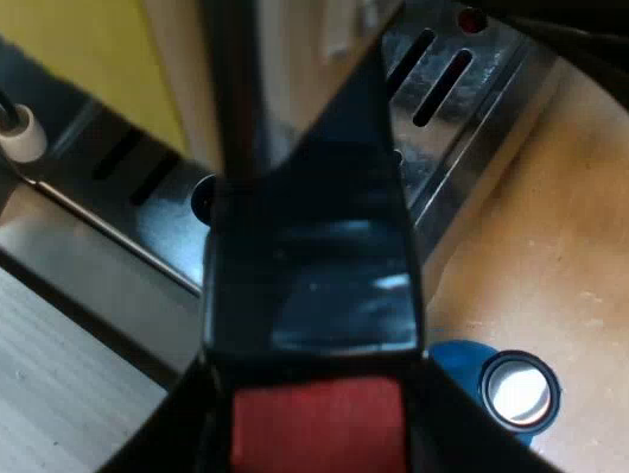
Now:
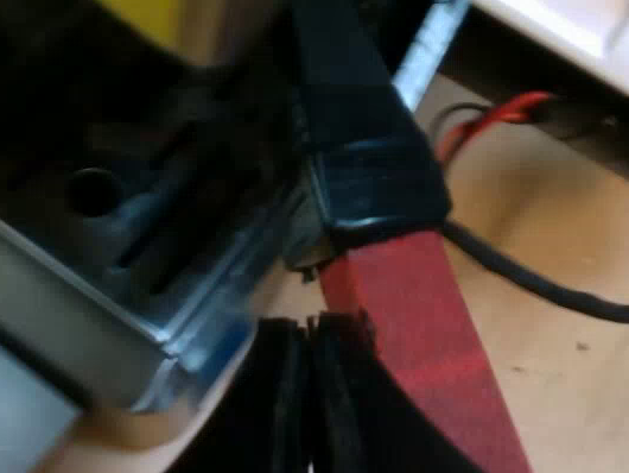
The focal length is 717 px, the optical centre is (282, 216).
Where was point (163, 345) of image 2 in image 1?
hidden
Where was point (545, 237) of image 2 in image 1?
out of view
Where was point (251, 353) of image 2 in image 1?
on the gripper
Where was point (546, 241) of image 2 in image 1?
out of view
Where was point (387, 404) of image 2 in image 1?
on the gripper
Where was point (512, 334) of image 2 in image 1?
out of view
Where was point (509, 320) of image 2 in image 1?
out of view
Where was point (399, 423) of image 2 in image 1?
on the gripper
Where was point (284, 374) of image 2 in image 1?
on the gripper
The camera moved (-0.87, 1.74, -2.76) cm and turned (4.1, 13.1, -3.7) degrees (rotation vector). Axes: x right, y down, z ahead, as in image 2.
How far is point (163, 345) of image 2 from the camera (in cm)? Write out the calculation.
In image 1: hidden, so can't triangulate
Estimated depth ≈ 24.3 cm
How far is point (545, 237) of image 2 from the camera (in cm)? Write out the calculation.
In image 1: out of view, so can't triangulate
Estimated depth ≈ 37.4 cm
